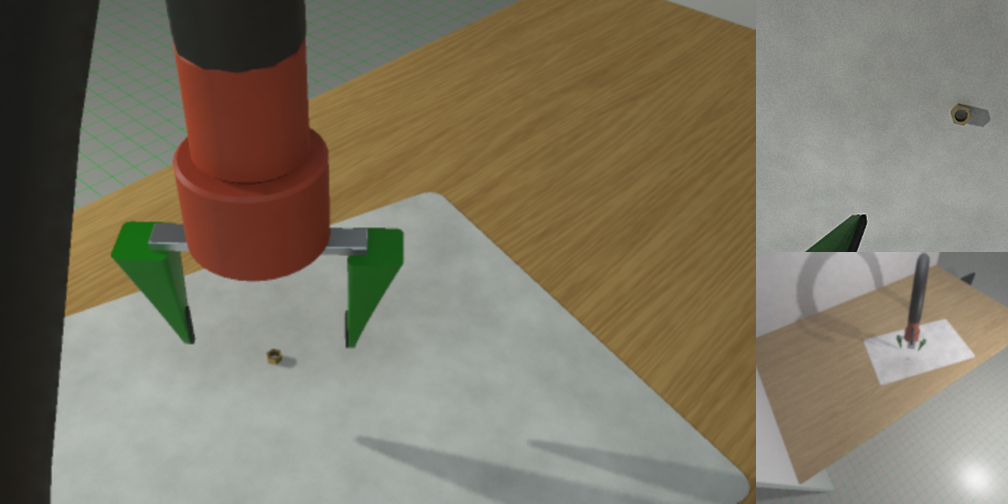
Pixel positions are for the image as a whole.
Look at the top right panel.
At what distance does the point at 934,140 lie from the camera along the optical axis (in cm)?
18.0

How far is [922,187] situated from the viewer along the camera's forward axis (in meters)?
0.190

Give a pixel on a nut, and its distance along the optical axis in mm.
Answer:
[959,121], 170 mm

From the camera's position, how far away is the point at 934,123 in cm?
17.7

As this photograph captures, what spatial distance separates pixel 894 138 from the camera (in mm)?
184

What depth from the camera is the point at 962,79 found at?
0.166 meters

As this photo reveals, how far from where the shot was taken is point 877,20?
0.166 metres

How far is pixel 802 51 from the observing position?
0.584ft
